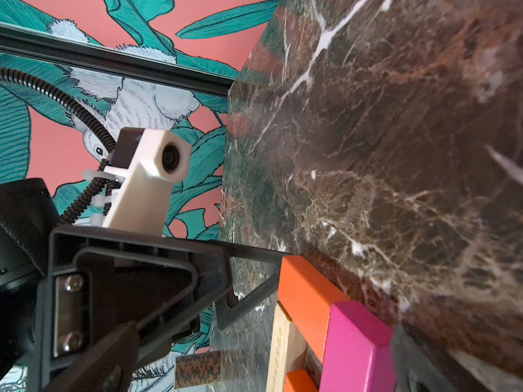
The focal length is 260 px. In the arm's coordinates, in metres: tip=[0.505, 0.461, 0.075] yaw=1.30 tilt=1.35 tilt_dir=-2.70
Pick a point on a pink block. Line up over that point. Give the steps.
Pink block: pixel (357, 380)
Going straight down, the gripper lands at: (355, 332)
Offset right in the picture: about -0.002 m
Offset up in the picture: about -0.016 m
Picture right, in the arm's axes = (cos(yaw), sin(yaw)) = (cos(1.30), sin(1.30)) = (0.267, 0.964)
Picture up, in the arm's axes = (-sin(yaw), cos(yaw)) = (-0.964, 0.267)
Move = offset right * picture right + offset up * picture up = -0.002 * (0.267, 0.964) + (-0.016) * (-0.964, 0.267) = (0.015, -0.006) m
New position = tip + move = (0.505, 0.461) + (0.015, -0.006) = (0.520, 0.455) m
Length of the move = sqrt(0.015^2 + (-0.006)^2) = 0.016 m
Already lined up (within 0.02 m)? 0.016 < 0.02, so yes
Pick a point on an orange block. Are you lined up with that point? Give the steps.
Orange block: pixel (308, 294)
Going straight down, the gripper lands at: (355, 332)
Offset right in the picture: about -0.036 m
Offset up in the picture: about 0.014 m
Picture right, in the arm's axes = (cos(yaw), sin(yaw)) = (cos(1.30), sin(1.30)) = (0.267, 0.964)
Picture up, in the arm's axes = (-sin(yaw), cos(yaw)) = (-0.964, 0.267)
Move = offset right * picture right + offset up * picture up = -0.036 * (0.267, 0.964) + 0.014 * (-0.964, 0.267) = (-0.023, -0.031) m
New position = tip + move = (0.505, 0.461) + (-0.023, -0.031) = (0.482, 0.430) m
Length of the move = sqrt((-0.023)^2 + (-0.031)^2) = 0.039 m
Lined up (within 0.02 m)? 0.039 >= 0.02, so no
